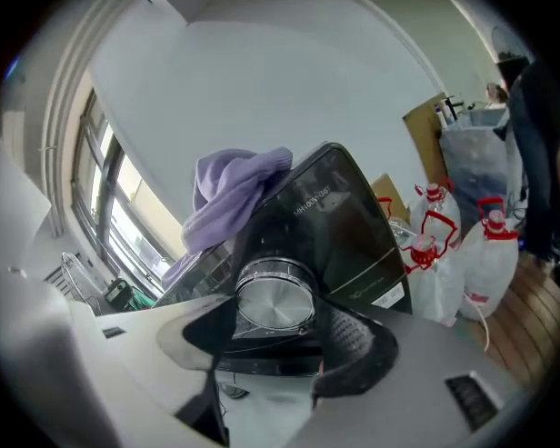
(1) What distance is there between the surface at (391,194) and the dial at pixel (275,302), in cm? Round it. Format: JSON
Solution: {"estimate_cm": 87}
(2) Measured from the camera, is the surface at (391,194) farther than the dial at pixel (275,302)? Format: JSON
Solution: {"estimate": true}
(3) Camera-to-surface at (292,233) range, in cm? Round it. Format: JSON
Solution: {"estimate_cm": 10}
(4) How far away from the viewer does the surface at (387,119) sit, in cm? Round it. Format: JSON
Solution: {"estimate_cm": 58}
(5) How far off is the surface at (230,192) from whoever took this picture, in cm? Round it. Format: JSON
Solution: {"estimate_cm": 8}
(6) Determine whether the surface at (190,161) is positioned at a distance of less than 40 cm from the camera. Format: JSON
Solution: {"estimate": false}
(7) Give me the depth of the surface at (275,328). Use cm. Round it. Format: JSON
Solution: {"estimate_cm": 10}
